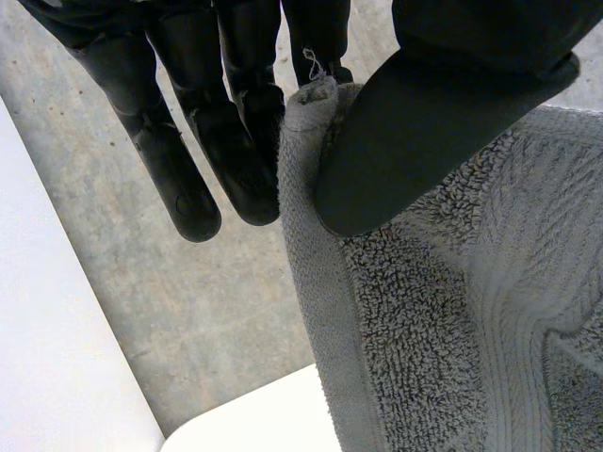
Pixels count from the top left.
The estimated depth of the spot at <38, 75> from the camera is 575 millimeters.
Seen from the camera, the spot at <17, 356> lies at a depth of 398 millimeters.
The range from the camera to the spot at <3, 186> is 489 millimeters.
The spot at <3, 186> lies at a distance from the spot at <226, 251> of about 316 millimeters.
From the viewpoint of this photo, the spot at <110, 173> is 594 millimeters away.
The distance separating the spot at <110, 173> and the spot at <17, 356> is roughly 300 millimeters.
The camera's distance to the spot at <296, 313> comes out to 631 millimeters.
